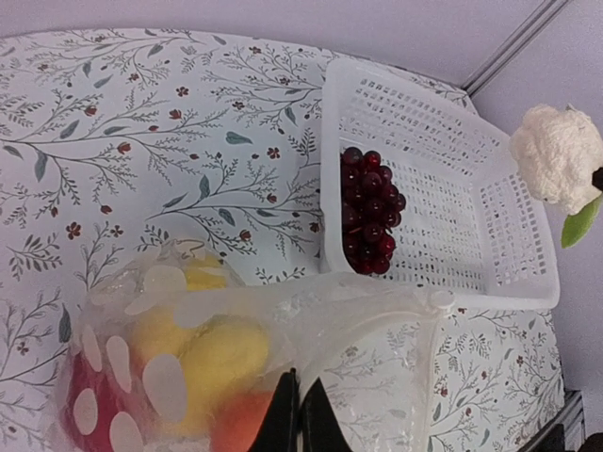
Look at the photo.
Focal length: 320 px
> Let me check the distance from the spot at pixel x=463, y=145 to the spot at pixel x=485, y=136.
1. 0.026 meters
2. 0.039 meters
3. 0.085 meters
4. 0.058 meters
2
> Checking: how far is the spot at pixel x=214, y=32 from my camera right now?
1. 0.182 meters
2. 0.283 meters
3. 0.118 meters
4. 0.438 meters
4
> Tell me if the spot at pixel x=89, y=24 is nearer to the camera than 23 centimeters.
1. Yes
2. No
2
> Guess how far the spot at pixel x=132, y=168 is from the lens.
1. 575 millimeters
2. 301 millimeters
2
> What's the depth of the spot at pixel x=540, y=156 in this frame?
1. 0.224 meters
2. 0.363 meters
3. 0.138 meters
1
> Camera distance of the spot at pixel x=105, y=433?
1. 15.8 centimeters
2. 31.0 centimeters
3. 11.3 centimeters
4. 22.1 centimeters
1
